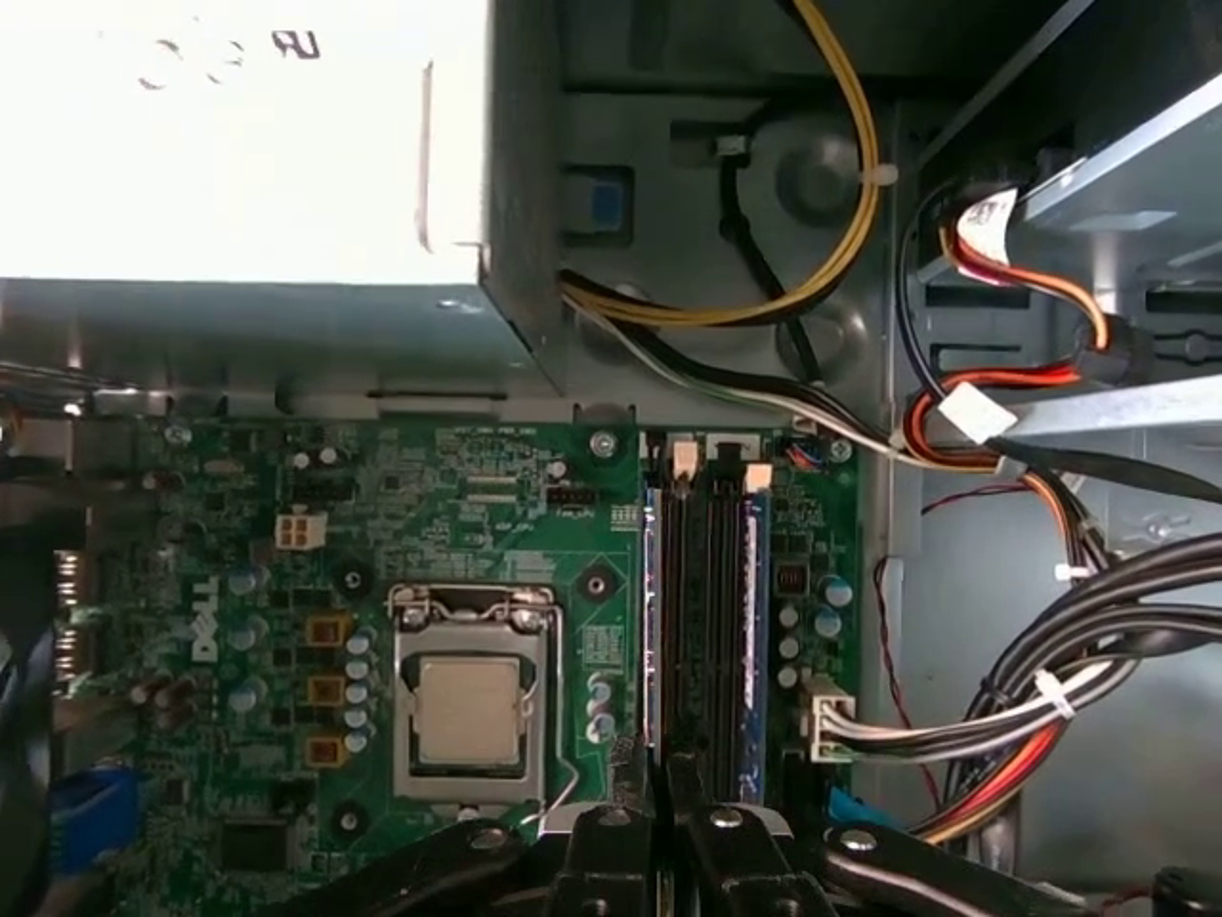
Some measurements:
Q1. Measuring x from the photo's centre, increasing to the left, is the motherboard at pixel (384, 631)'s horizontal error negative or positive?
A1. positive

Q2. Turning the picture 90 degrees anticlockwise into portrait, which half would hold the motherboard at pixel (384, 631), the bottom or top?
A2. bottom

